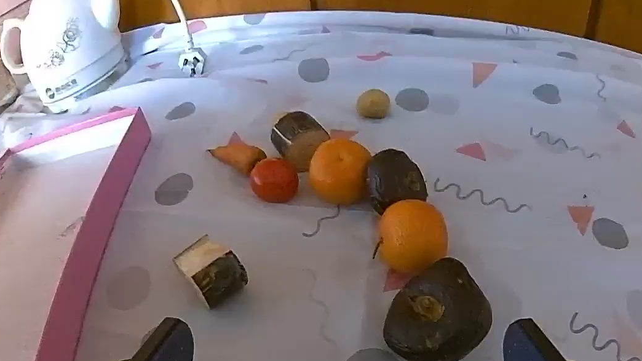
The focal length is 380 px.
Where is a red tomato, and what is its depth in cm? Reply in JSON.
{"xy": [275, 176], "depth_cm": 23.0}
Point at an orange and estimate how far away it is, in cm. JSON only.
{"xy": [411, 226], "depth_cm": 18.1}
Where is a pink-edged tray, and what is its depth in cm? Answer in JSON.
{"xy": [63, 187], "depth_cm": 26.1}
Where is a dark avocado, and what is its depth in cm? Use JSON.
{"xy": [439, 318], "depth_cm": 15.1}
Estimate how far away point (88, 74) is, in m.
0.387
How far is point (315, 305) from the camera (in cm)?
18.5
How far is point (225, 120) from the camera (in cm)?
30.9
